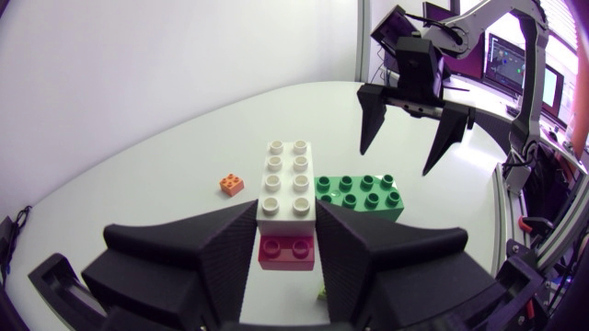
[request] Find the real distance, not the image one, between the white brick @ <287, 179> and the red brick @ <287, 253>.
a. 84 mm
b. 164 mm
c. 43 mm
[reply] c.
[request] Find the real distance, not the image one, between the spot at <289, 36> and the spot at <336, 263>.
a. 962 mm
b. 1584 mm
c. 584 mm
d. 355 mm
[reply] a.
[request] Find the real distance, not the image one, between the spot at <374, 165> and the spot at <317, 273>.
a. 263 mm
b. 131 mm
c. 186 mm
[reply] a.
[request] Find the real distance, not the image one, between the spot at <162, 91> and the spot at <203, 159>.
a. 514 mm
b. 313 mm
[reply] b.
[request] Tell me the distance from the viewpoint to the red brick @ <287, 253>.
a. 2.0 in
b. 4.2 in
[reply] b.
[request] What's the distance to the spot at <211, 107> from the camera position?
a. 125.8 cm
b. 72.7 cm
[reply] b.
